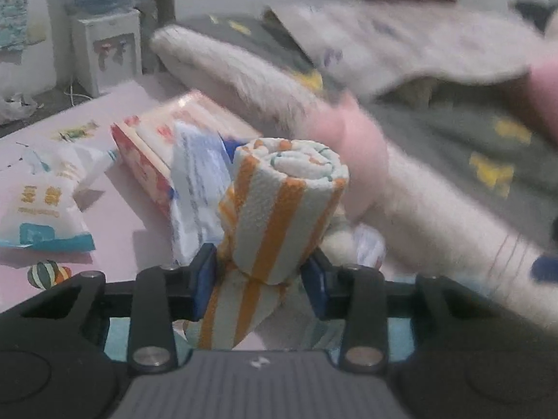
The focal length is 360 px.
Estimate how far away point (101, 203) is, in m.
0.337
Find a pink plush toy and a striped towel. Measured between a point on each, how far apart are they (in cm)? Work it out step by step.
Pink plush toy: at (345, 126), depth ~ 24.7 cm
Striped towel: at (278, 207), depth ~ 11.1 cm
Offset in the image plane ~ 6.8 cm
Depth offset = 24.7 - 11.1 = 13.6 cm
Distance = sqrt(offset in the image plane**2 + depth offset**2) = sqrt(6.8**2 + 13.6**2) = 15.2 cm
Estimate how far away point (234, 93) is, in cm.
40.4
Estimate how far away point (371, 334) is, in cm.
6.8
